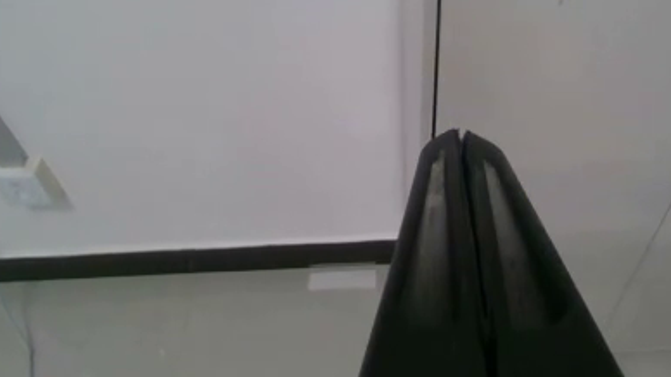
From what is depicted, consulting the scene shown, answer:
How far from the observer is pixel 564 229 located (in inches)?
18.77

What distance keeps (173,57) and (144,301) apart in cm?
42.8

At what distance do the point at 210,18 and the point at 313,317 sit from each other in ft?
1.535

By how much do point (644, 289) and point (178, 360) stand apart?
2.081ft

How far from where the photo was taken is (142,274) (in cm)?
92.2

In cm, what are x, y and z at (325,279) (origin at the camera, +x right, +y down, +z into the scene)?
(-1.4, 14.3, 90.4)

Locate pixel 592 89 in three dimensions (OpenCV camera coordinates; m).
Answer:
(0.172, -0.067, 0.358)

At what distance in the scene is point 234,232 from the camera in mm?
860

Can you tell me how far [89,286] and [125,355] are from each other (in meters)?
0.137

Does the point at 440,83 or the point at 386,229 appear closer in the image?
the point at 440,83

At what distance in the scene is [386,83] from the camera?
65.4 centimetres

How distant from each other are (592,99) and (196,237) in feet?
2.116

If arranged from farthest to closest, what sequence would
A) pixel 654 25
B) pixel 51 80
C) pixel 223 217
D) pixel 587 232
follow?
pixel 223 217 > pixel 51 80 > pixel 587 232 > pixel 654 25

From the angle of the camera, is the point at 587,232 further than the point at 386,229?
No

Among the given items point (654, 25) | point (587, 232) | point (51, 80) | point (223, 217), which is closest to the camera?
point (654, 25)

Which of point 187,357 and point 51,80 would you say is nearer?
point 51,80

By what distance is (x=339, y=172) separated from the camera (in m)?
0.764

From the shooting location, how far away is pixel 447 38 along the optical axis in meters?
0.330

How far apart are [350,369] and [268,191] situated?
0.914 ft

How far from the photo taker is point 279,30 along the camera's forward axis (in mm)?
611

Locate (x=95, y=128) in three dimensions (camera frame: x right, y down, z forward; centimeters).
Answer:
(-28.4, -7.2, 71.6)

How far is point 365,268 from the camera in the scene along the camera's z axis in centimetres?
90.9

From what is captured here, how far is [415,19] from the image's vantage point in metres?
0.352
